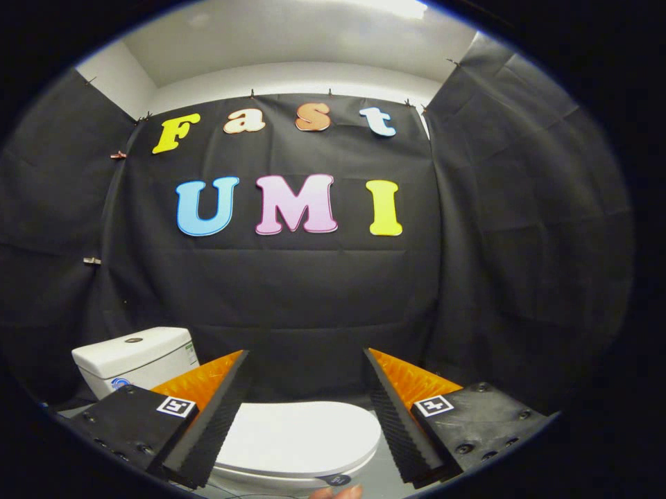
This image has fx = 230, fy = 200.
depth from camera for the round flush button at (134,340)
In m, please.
0.323

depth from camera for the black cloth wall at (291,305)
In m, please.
0.868

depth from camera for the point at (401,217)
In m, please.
1.013

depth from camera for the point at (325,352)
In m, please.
0.865

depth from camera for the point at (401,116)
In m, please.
1.131

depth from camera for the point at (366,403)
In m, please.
0.845

